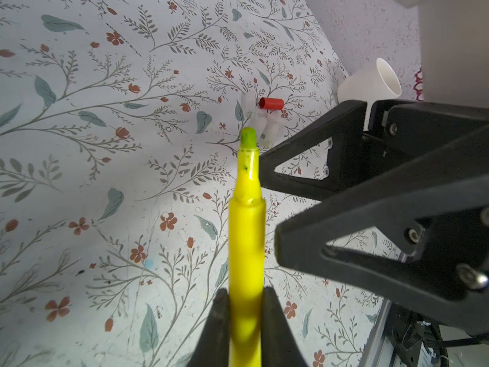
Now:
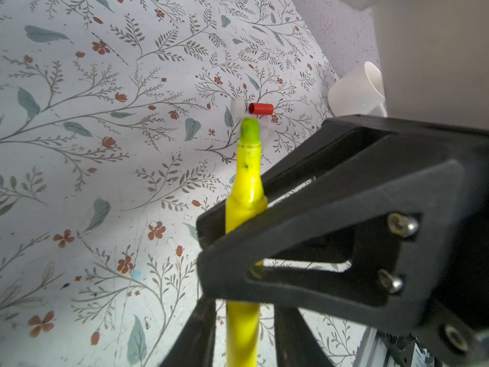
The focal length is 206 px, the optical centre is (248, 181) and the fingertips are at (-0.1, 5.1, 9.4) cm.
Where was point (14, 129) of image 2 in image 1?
[31, 117]
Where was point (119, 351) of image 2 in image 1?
[132, 339]
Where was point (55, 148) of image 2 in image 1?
[70, 137]
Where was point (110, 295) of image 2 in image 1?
[123, 283]
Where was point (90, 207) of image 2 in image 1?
[104, 196]
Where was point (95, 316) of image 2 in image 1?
[109, 304]
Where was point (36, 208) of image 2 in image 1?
[52, 196]
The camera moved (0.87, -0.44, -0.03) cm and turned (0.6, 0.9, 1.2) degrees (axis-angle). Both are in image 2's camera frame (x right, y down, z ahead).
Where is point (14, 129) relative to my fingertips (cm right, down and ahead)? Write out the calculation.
Same point in image 1: (31, 117)
Lens distortion: small
With the camera's turn undone = (31, 117) rotated by (-0.6, -0.9, -1.2) degrees = (23, 123)
Parallax in x = 23 - 14 = 9 px, too small to triangulate
Depth by eye ≈ 17.0 cm
Right of the camera ≈ -19.3 cm
Down from the camera ≈ -4.0 cm
From the fingertips = (right, down, depth) - fingertips = (-19.3, -4.0, 17.0) - (-0.1, 5.1, 9.4) = (-19.2, -9.1, 7.6) cm
Between the fingers? no
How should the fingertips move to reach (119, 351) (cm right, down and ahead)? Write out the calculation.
Same point in image 1: (132, 339)
Lens distortion: small
With the camera's turn undone = (132, 339) rotated by (-0.6, -0.9, -1.2) degrees = (130, 346)
Parallax in x = 130 - 119 = 11 px
Pixels from centre = 130 - 248 = -118 px
Depth = (focal length × move right - pixels from centre × move ahead) / parallax = (206 × 0.87 - (-118) × (-0.03)) / 11 = (179.22 - 3.54) / 11 = 175.68 / 11 = 16.0 cm
Right of the camera ≈ -10.0 cm
Down from the camera ≈ 12.5 cm
From the fingertips = (right, down, depth) - fingertips = (-10.0, 12.5, 16.0) - (-0.1, 5.1, 9.4) = (-9.9, 7.4, 6.6) cm
Between the fingers? no
